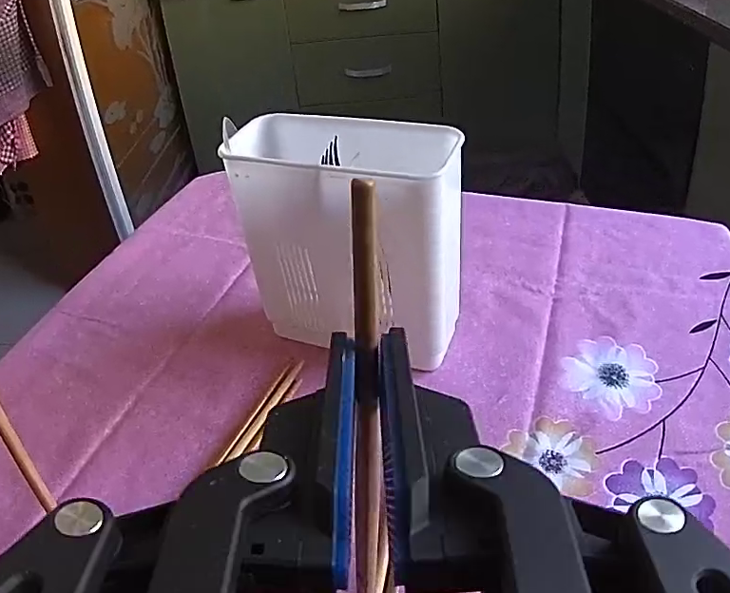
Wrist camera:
Which is farther out, the surface at x=13, y=389 or the surface at x=173, y=43?
=> The surface at x=173, y=43
Is the surface at x=554, y=162 less than 190 inches from the camera?
=> Yes
How far into the scene is the surface at x=57, y=6, counting from the camera in inches? No need to be exact. Say it as you would aloud.
=> Forty-two inches
For the surface at x=539, y=442 and the surface at x=485, y=9, which is farther from the camera?
=> The surface at x=485, y=9
